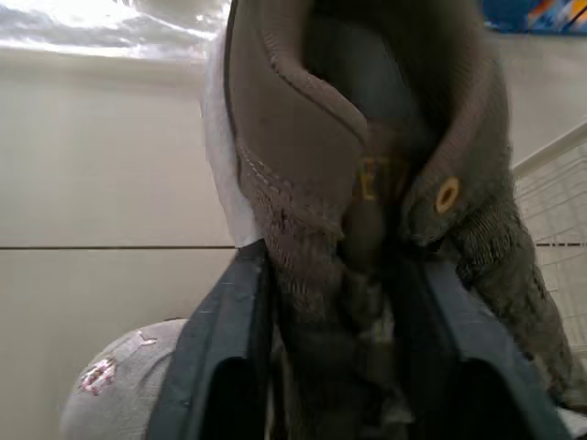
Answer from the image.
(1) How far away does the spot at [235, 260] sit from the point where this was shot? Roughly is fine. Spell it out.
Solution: eighty-two millimetres
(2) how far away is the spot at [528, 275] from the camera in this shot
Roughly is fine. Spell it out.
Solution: ninety-two millimetres
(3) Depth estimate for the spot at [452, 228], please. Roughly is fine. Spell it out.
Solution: eighty-two millimetres
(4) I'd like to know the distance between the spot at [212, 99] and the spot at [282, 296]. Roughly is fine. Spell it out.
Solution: fifty-two millimetres
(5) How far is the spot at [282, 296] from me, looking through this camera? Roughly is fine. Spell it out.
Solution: eighty-one millimetres
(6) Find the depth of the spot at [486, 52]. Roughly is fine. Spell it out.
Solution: seventy-five millimetres
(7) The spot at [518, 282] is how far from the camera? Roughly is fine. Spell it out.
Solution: ninety-two millimetres
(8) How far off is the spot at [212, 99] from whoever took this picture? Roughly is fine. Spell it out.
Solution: ninety-two millimetres
